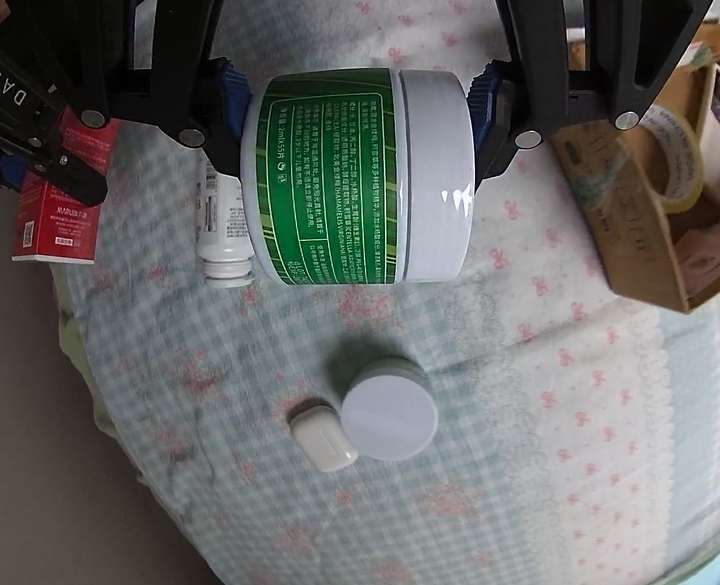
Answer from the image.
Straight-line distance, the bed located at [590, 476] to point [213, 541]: 417 mm.
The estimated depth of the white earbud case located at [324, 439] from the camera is 278 mm.
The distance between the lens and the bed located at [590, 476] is 257 mm.
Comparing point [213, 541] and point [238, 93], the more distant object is point [213, 541].
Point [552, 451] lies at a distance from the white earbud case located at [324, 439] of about 202 mm.
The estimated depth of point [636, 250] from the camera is 174 mm.
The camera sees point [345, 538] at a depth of 297 mm.
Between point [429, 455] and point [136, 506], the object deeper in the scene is point [136, 506].
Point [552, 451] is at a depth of 260 mm.
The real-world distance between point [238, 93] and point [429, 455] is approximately 288 mm.
